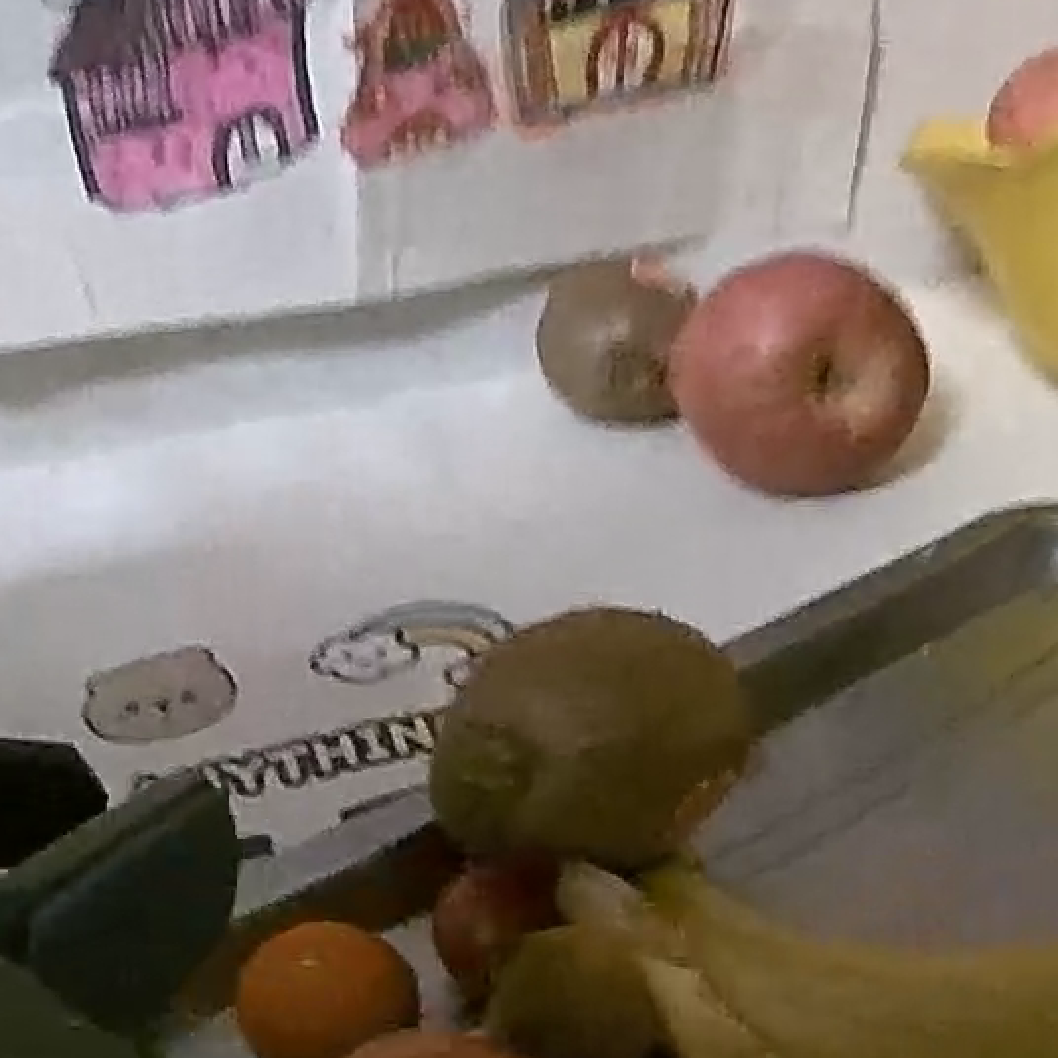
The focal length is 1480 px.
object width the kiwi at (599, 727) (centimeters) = 5.9
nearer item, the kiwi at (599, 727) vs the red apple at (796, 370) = kiwi
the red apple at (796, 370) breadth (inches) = 2.8
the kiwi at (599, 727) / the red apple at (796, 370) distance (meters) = 0.168
